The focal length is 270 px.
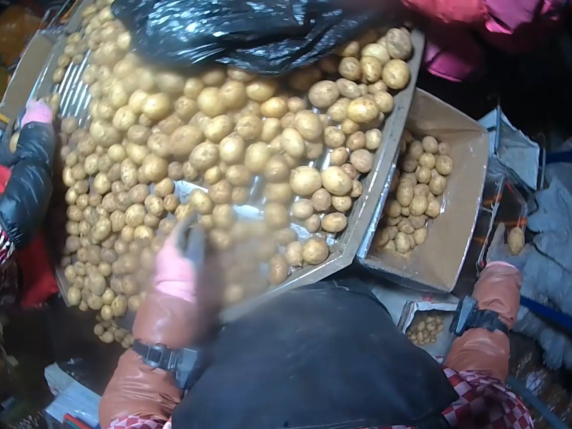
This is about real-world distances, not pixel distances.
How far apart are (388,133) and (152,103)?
0.47 metres

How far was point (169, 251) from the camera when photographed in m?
0.38

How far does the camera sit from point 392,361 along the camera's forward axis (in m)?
0.21

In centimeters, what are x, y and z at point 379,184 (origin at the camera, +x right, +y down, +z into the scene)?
(18.4, -6.1, 49.8)

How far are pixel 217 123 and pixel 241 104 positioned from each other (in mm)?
59

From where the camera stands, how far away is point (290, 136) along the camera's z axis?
0.47m

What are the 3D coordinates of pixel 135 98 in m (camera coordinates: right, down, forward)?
(-0.305, -0.247, 0.446)

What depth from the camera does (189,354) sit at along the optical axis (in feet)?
1.08

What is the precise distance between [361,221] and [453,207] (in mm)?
346

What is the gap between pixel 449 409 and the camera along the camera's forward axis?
14.2 centimetres

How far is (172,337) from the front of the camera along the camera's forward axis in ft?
1.10

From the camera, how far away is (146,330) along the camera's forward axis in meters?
0.33

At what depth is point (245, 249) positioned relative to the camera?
1.745 feet

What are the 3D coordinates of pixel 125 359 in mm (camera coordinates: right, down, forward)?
(-239, 220, 301)

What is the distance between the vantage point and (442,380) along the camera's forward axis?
17.9 centimetres
